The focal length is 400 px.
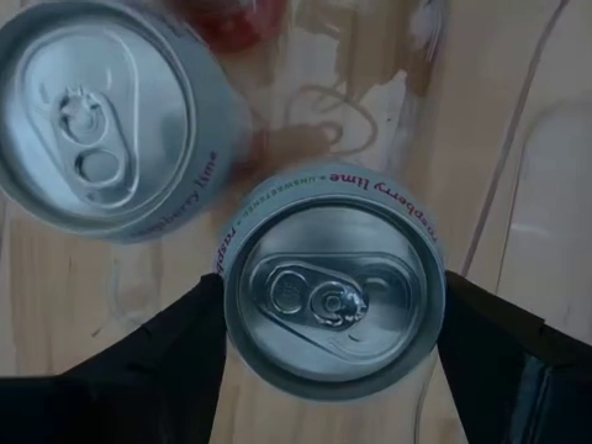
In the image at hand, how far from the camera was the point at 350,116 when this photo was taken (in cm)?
20.9

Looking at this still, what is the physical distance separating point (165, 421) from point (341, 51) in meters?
0.190

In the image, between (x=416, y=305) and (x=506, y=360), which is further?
(x=416, y=305)

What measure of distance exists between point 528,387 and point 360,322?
0.123ft

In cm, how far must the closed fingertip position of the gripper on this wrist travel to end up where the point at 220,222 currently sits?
12.1

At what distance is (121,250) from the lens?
22.2cm

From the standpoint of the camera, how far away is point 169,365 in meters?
0.063

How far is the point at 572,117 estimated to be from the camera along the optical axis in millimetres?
207

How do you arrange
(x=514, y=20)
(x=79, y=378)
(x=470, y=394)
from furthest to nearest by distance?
(x=514, y=20), (x=470, y=394), (x=79, y=378)

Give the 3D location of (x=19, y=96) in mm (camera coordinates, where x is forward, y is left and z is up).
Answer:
(86, 62, 28)

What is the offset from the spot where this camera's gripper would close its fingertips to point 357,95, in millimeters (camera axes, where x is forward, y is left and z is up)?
(98, -25, 85)

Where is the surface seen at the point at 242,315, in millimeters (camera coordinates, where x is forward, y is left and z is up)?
(94, 13, -22)

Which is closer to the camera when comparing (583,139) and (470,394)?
(470,394)

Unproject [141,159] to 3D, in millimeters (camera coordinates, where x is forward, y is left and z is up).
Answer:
(88, 34, 14)

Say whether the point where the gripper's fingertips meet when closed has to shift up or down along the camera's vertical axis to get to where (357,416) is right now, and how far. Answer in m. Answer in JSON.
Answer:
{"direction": "down", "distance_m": 0.096}

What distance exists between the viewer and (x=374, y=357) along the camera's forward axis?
9.5cm

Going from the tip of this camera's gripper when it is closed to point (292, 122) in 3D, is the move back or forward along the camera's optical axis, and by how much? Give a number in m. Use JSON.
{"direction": "forward", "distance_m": 0.100}

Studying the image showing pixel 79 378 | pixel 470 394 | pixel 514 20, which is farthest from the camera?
pixel 514 20

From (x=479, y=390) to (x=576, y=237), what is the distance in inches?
7.23

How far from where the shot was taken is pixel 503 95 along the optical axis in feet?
0.676

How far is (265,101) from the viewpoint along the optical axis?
0.208m

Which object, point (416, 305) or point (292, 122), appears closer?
point (416, 305)

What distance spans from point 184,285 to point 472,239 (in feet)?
0.530

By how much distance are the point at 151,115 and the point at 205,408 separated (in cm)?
6.4

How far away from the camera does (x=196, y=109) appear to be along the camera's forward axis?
91mm

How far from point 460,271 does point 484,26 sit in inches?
4.97

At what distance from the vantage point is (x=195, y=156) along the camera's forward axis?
0.302 feet
